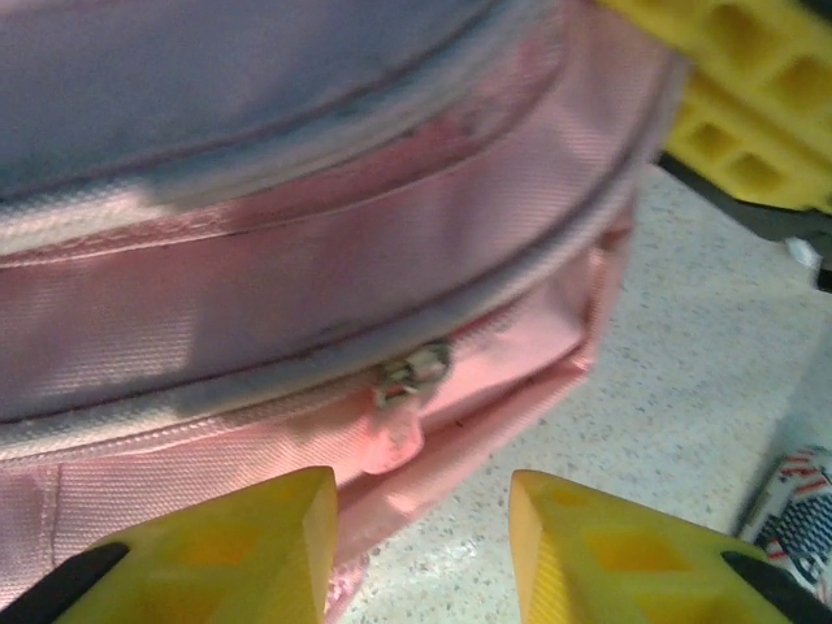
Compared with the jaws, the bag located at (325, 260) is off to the left.
